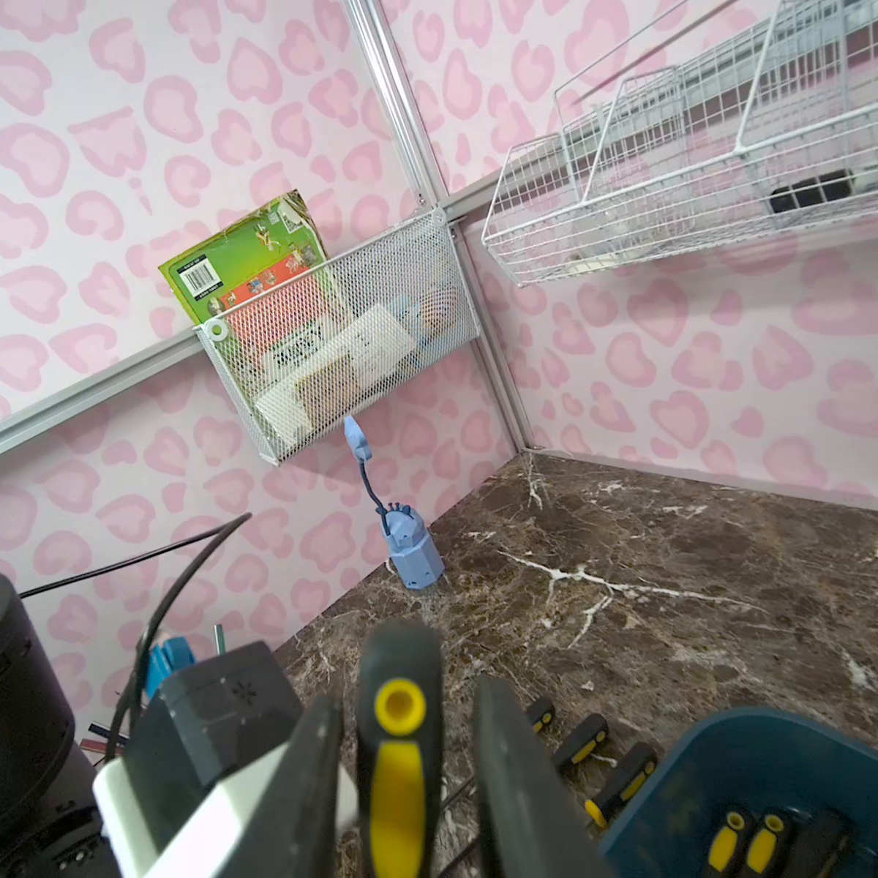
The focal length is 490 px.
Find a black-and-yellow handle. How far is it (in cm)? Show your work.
Pixel: (400, 666)
Edge pixels: (357, 749), (441, 748)
Apparent size = √((441 − 357)² + (749 − 748)²) = 84 px
True size ≈ 1.4 cm
Depth = focal length × true size ÷ apparent size = 490 × 1.4 ÷ 84 = 8.2 cm
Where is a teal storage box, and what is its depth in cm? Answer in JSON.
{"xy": [761, 757], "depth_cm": 29.5}
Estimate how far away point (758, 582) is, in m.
0.436
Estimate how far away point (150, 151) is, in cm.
60.2
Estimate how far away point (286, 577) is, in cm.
73.1
